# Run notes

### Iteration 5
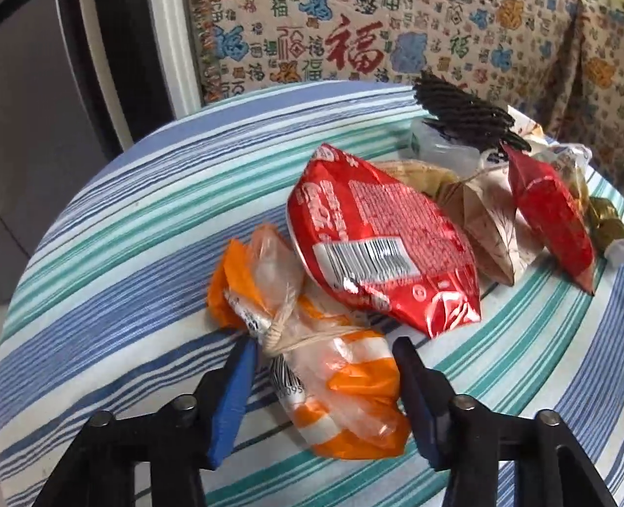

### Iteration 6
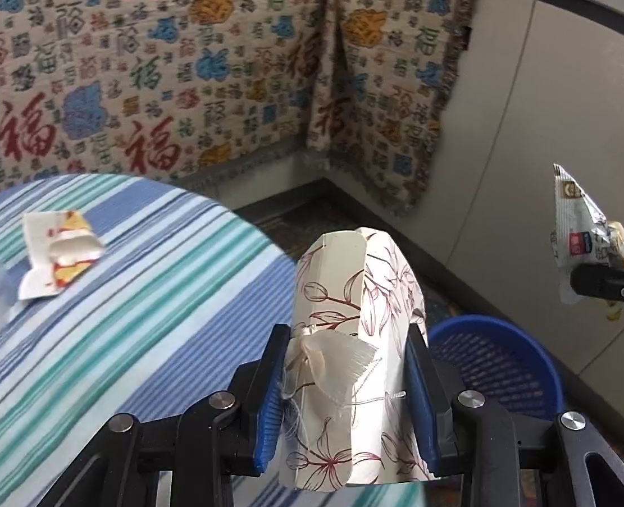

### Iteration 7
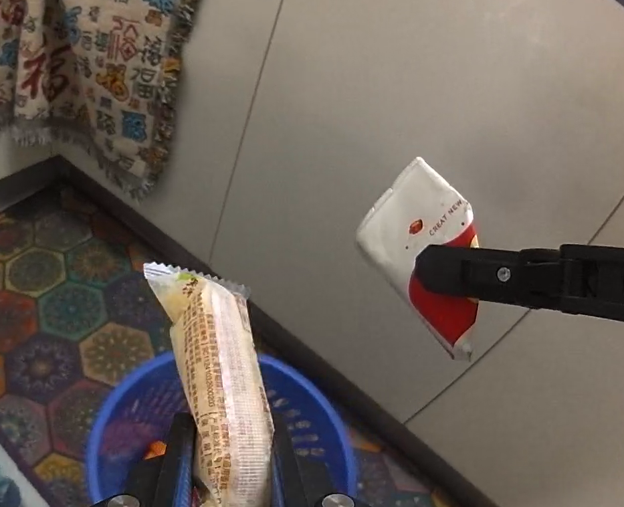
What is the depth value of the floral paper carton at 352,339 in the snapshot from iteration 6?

approximately 8.9 centimeters

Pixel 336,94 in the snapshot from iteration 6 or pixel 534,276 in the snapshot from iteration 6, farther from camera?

pixel 336,94 in the snapshot from iteration 6

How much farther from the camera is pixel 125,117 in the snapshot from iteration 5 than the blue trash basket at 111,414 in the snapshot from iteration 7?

11.3 centimeters

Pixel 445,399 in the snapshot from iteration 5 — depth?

approximately 7.3 centimeters

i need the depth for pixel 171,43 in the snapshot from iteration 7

approximately 50.1 centimeters

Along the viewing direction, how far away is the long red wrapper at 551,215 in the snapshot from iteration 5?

approximately 12.7 centimeters

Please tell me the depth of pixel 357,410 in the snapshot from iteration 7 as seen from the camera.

approximately 67.0 centimeters

